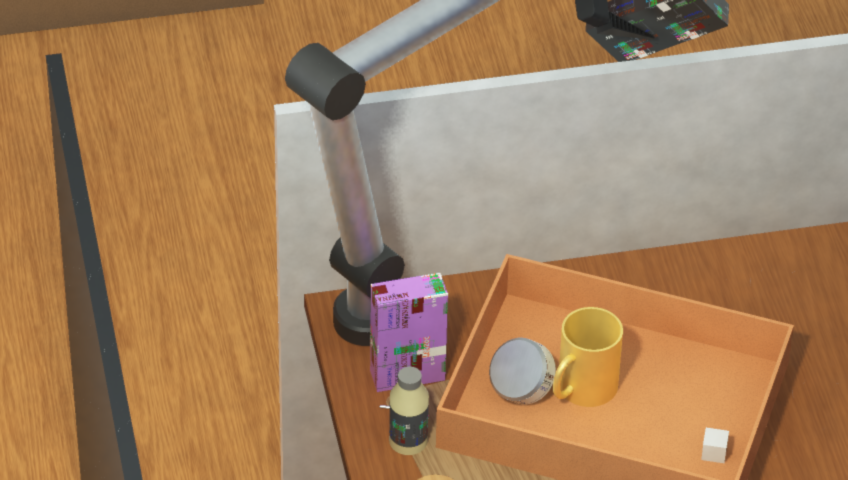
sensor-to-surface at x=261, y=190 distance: 19ft
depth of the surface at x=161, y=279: 19ft
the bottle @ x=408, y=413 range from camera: 14ft
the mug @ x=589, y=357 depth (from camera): 14ft
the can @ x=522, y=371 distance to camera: 15ft
